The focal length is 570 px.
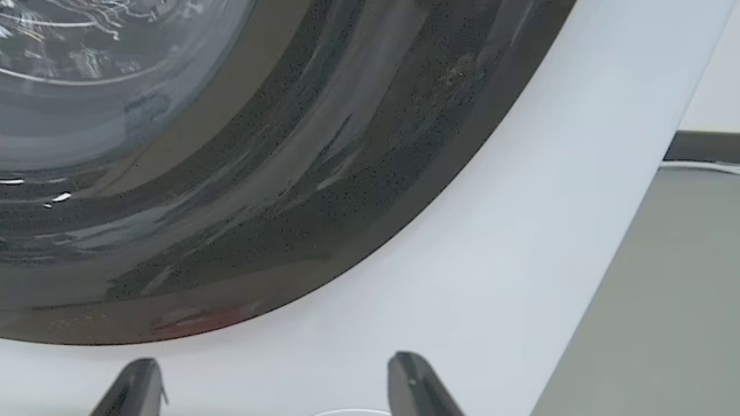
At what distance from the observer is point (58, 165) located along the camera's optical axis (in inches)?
9.90

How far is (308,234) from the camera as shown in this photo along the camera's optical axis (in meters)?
0.24

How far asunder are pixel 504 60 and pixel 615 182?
90mm

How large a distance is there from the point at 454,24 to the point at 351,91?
0.04 metres

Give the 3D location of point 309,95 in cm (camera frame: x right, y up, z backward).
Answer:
(-2.1, 3.9, -20.7)

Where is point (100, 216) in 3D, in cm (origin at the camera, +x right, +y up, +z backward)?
(-12.5, -0.3, -25.2)

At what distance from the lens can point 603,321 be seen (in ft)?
1.94

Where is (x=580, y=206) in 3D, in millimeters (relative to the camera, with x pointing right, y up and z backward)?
(87, -1, -260)

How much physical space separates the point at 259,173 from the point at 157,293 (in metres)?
0.09

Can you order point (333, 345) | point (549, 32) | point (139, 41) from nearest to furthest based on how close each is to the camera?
point (549, 32) → point (139, 41) → point (333, 345)

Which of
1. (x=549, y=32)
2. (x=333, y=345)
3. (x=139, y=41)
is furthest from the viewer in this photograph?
(x=333, y=345)

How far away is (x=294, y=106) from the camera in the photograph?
0.21 meters

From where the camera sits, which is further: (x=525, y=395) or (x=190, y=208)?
(x=525, y=395)

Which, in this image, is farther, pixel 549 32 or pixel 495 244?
pixel 495 244

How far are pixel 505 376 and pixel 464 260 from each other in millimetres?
113

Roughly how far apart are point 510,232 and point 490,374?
0.12m

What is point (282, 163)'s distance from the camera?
22.4cm

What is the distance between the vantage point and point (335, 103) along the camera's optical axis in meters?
0.21

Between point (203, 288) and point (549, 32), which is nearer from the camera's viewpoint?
point (549, 32)

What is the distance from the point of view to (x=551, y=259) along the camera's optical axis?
283 mm

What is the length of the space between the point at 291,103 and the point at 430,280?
126 millimetres

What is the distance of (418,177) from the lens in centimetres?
22.1

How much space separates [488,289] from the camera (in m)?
0.30
